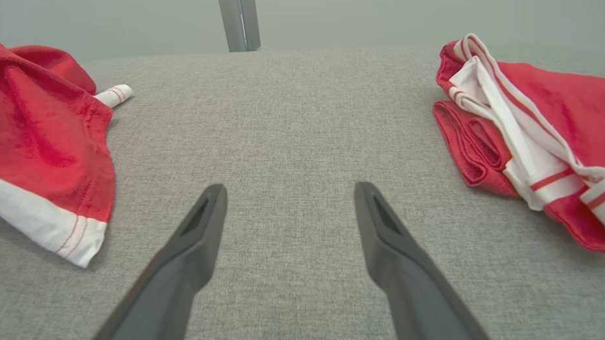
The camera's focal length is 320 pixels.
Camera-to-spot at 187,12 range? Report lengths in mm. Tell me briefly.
597mm, roughly.
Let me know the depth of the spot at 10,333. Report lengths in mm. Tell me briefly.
Close to 142mm.
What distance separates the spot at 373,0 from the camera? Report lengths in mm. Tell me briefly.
576mm.
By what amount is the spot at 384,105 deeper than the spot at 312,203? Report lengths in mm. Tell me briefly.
The spot at 384,105 is 72mm farther back.
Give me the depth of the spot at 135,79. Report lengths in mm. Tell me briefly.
Maybe 310mm.
